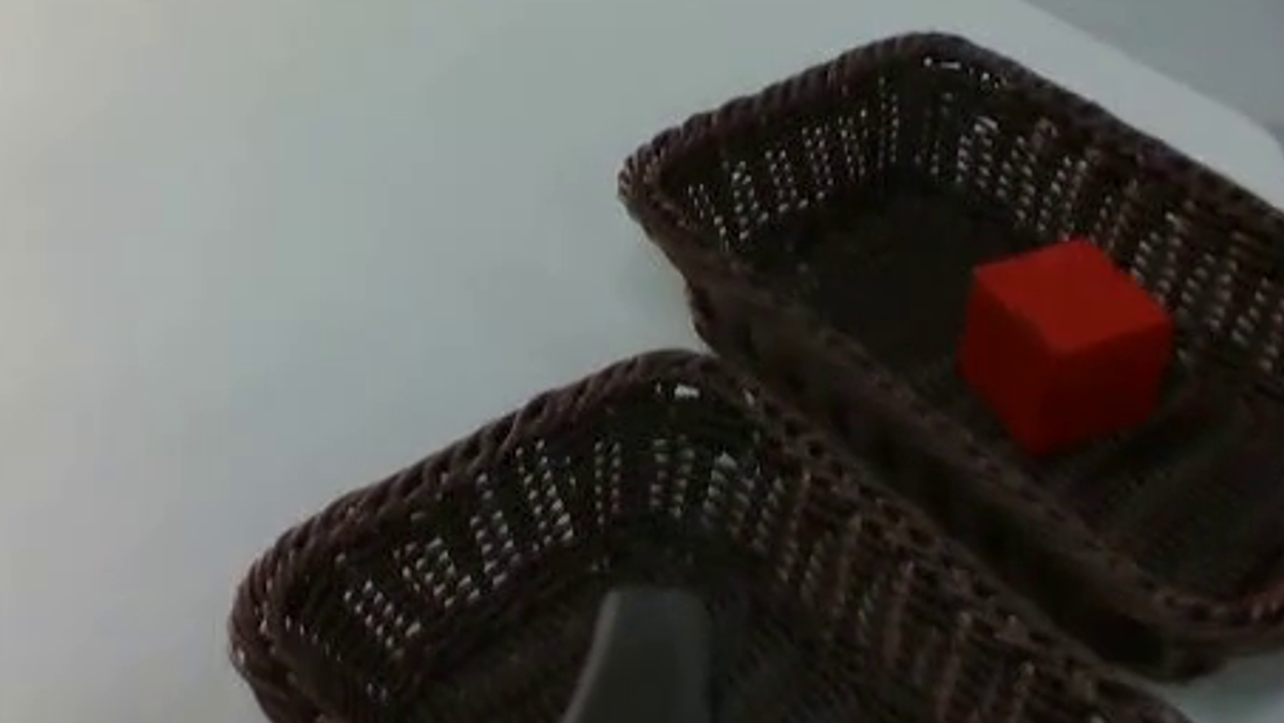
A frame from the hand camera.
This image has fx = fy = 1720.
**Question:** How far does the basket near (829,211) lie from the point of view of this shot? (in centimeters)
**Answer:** 71.6 cm

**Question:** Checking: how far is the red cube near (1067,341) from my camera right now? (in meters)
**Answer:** 0.581 m

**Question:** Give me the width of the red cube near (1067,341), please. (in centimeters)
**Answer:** 7.3 cm

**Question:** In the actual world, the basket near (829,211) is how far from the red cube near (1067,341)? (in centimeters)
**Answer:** 15.5 cm

